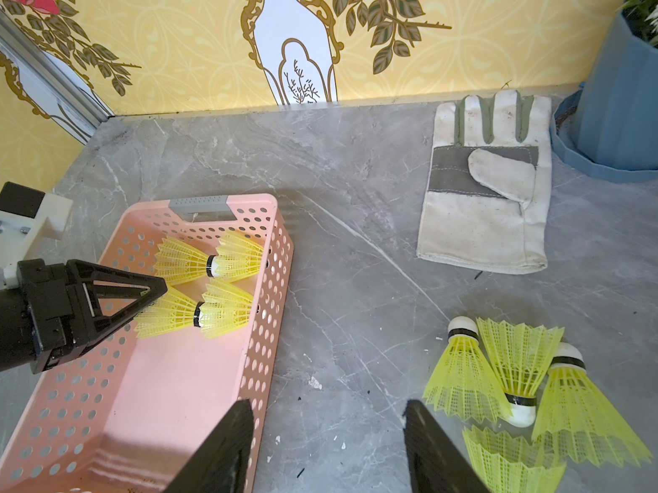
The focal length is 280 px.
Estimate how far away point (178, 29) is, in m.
0.471
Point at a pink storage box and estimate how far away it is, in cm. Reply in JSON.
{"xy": [123, 410], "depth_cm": 32.8}
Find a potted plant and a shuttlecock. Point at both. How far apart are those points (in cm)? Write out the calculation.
Potted plant: pixel (641, 123), depth ≈ 26.6 cm
Shuttlecock: pixel (582, 429), depth ≈ 19.3 cm
Offset in the image plane ≈ 25.8 cm
Depth offset = 26.6 − 19.3 = 7.3 cm
Distance = √(offset in the image plane² + depth offset²) = √(25.8² + 7.3²) = 26.8 cm
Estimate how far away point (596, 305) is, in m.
0.270
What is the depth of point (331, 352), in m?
0.305
